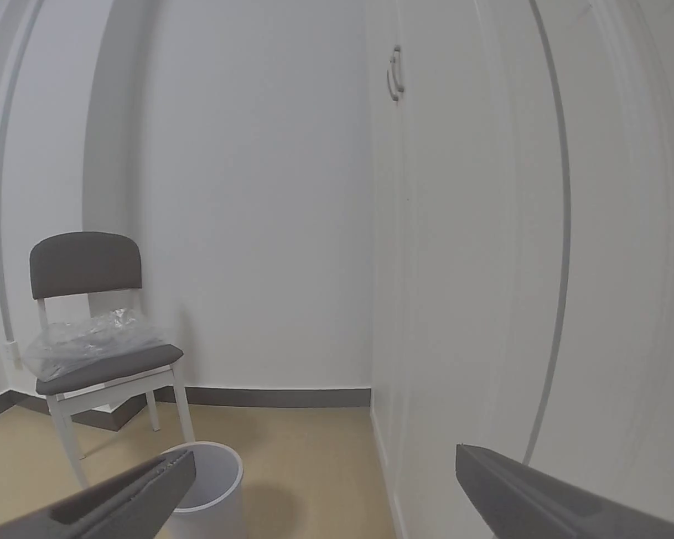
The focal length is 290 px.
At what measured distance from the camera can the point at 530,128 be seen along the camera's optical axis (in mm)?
178

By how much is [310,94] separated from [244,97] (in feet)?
0.90

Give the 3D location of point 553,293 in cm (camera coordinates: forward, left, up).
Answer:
(16.2, -14.2, -1.2)

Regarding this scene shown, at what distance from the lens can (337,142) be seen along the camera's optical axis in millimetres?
1119

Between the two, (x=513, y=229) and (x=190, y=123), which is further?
(x=190, y=123)

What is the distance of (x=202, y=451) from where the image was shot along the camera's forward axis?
0.57 metres

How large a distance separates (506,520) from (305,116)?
4.171 ft

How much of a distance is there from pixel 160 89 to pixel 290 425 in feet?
5.20

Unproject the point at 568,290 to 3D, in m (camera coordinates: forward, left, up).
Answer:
(0.148, -0.142, -0.008)

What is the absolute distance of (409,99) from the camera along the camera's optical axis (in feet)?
1.56

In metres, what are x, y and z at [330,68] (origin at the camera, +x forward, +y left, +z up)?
(1.093, 0.020, 0.851)

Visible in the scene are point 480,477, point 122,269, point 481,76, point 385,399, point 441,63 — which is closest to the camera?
point 480,477

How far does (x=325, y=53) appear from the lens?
1088 mm

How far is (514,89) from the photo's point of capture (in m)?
0.19

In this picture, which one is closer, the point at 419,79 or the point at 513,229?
the point at 513,229

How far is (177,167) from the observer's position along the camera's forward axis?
3.610ft

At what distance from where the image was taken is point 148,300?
3.703 ft

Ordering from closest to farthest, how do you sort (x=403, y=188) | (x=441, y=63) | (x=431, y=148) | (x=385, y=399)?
(x=441, y=63), (x=431, y=148), (x=403, y=188), (x=385, y=399)

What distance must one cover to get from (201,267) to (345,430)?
896 millimetres

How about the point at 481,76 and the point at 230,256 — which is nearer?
the point at 481,76

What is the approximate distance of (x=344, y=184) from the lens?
1.13m

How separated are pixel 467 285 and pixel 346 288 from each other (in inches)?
34.45

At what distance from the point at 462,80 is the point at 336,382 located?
3.783 feet
